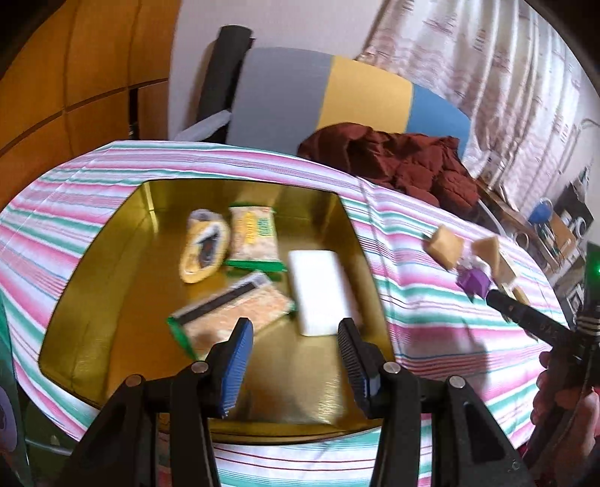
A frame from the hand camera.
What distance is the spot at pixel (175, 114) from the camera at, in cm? 105.1 cm
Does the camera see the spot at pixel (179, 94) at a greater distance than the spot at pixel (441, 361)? yes
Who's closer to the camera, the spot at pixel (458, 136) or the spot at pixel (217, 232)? the spot at pixel (217, 232)
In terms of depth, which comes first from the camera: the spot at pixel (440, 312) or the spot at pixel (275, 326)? the spot at pixel (275, 326)
